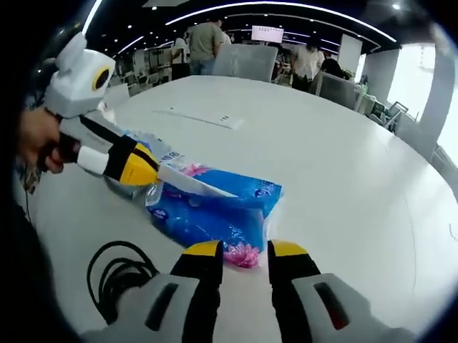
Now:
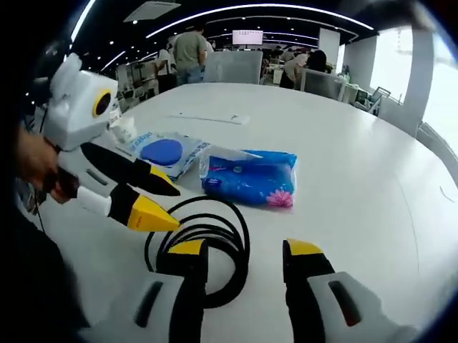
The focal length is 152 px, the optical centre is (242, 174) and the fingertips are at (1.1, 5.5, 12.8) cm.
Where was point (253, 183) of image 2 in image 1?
[209, 226]
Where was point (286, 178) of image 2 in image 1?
[259, 227]
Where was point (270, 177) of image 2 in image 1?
[235, 223]
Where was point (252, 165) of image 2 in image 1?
[214, 202]
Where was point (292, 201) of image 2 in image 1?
[258, 260]
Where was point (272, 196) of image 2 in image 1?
[231, 252]
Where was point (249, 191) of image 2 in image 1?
[200, 236]
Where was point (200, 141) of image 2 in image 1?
[169, 150]
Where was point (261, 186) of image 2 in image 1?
[219, 233]
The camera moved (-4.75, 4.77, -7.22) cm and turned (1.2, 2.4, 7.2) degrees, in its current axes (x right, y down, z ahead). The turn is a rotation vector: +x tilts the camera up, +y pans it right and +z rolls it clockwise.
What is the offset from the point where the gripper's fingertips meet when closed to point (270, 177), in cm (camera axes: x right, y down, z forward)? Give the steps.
In image 1: (235, 223)
Lens distortion: small
Without the rotation = (235, 223) rotated by (-1.2, -2.4, -7.2) degrees = (235, 228)
Disparity in y = 228 - 177 = 51 px
Pixels from centre = 228 - 174 = 54 px
Depth = (focal length × move down - pixels from centre × move ahead) / disparity = (152 × 4.77 - 54 × (-7.22)) / 51 = (725.04 - (-389.88)) / 51 = 1114.92 / 51 = 21.9 cm
Right of the camera ≈ 4.2 cm
Down from the camera ≈ 0.5 cm
From the fingertips = (right, down, depth) - fingertips = (4.2, 0.5, 21.9) - (1.1, 5.5, 12.8) = (3.1, -5.0, 9.1) cm
Between the fingers? no
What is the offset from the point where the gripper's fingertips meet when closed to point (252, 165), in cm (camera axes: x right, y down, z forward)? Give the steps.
In image 1: (214, 202)
Lens distortion: small
Without the rotation = (214, 202) rotated by (-1.2, -2.4, -7.2) degrees = (211, 209)
Disparity in y = 209 - 165 = 44 px
Pixels from centre = 209 - 174 = 35 px
Depth = (focal length × move down - pixels from centre × move ahead) / disparity = (152 × 4.77 - 35 × (-7.22)) / 44 = (725.04 - (-252.7)) / 44 = 977.74 / 44 = 22.2 cm
Right of the camera = (x - centre x) × depth / focal length = (252 - 242) × 22.2 / 152 = 1.5 cm
Down from the camera = (y - centre y) × depth / focal length = (165 - 174) × 22.2 / 152 = -1.3 cm
From the fingertips = (right, down, depth) - fingertips = (1.5, -1.3, 22.2) - (1.1, 5.5, 12.8) = (0.4, -6.8, 9.4) cm
Between the fingers? no
